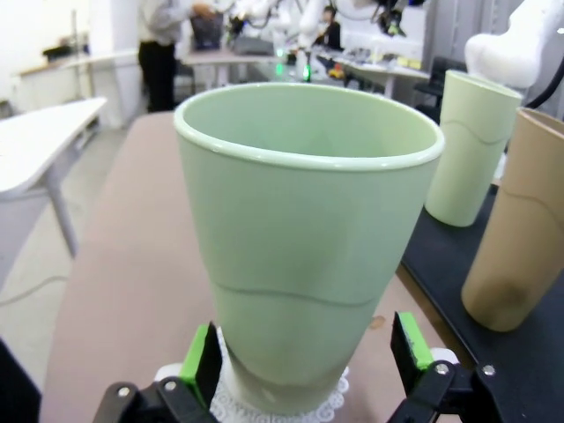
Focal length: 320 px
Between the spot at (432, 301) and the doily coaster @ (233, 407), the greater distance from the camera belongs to the spot at (432, 301).
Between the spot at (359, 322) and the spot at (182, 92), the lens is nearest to the spot at (359, 322).
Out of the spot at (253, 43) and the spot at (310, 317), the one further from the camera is the spot at (253, 43).
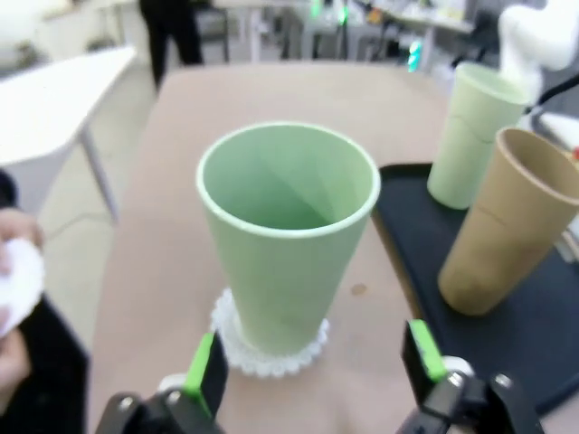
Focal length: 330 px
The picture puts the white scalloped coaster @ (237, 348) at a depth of 25.1 centimetres.
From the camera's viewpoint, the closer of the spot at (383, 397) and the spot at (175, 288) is the spot at (383, 397).
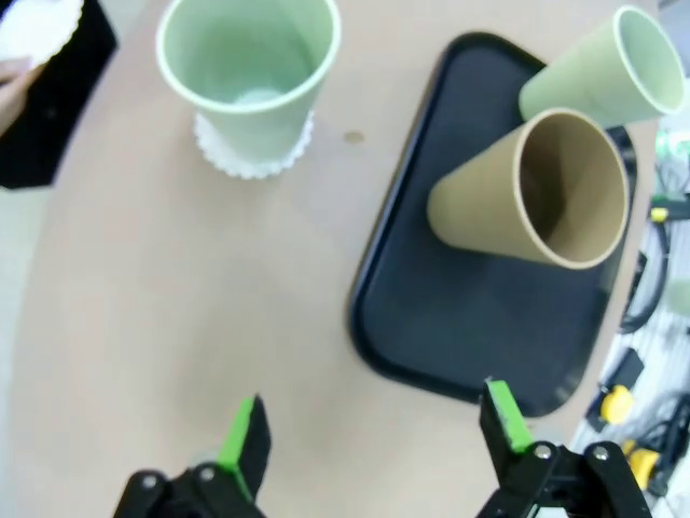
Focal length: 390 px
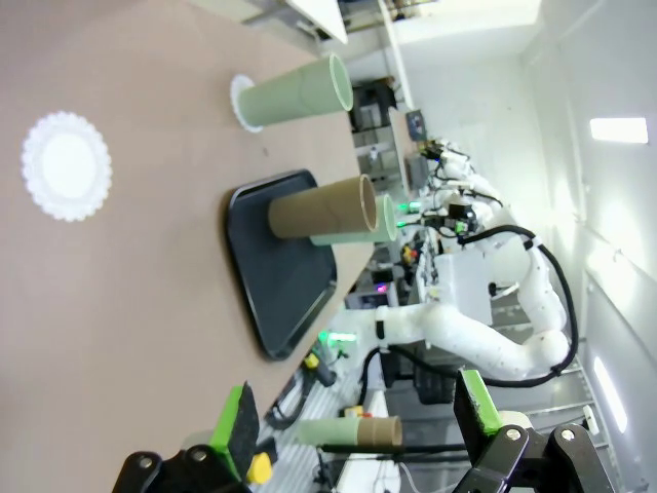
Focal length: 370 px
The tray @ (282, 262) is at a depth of 61.3 centimetres.
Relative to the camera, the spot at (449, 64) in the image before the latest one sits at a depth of 32.4 centimetres.
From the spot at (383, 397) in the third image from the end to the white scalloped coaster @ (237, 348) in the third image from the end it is 12.3 centimetres.
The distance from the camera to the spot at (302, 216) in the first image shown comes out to 7.2 centimetres.
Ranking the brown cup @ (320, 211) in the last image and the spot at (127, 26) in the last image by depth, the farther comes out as the brown cup @ (320, 211) in the last image.
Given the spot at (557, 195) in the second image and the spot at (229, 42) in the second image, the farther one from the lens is the spot at (229, 42) in the second image.
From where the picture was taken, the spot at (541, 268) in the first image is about 16.0 centimetres away.
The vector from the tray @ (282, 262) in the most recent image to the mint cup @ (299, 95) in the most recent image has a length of 26.7 centimetres.
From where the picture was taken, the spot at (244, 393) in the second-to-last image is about 31.8 centimetres away.
